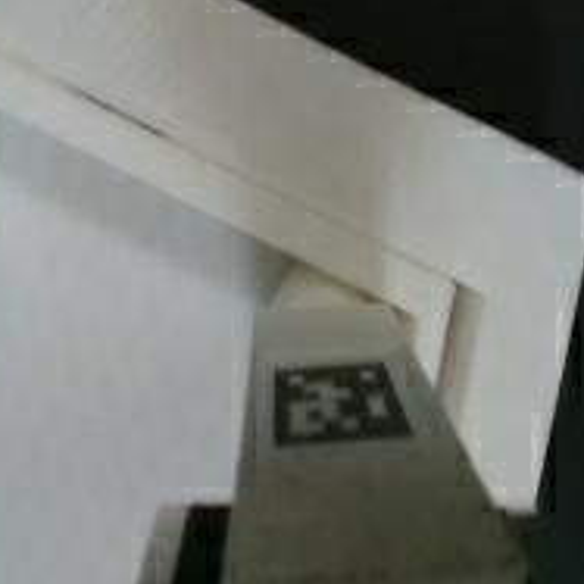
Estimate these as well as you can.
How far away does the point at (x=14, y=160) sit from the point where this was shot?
Somewhere near 0.143 metres.

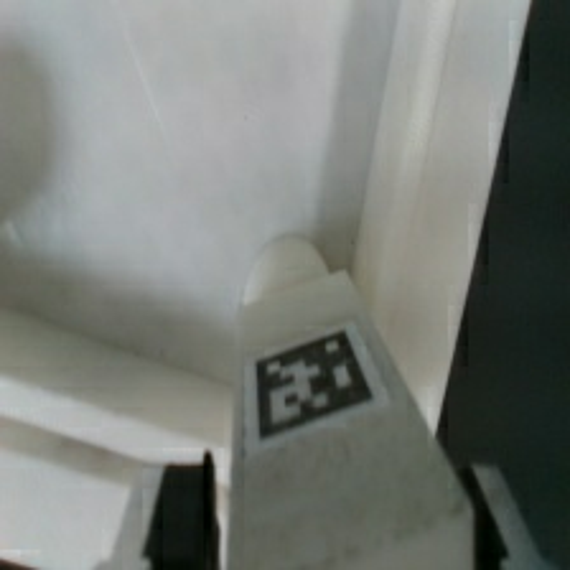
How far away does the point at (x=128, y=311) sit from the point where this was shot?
Somewhere near 0.135 metres.

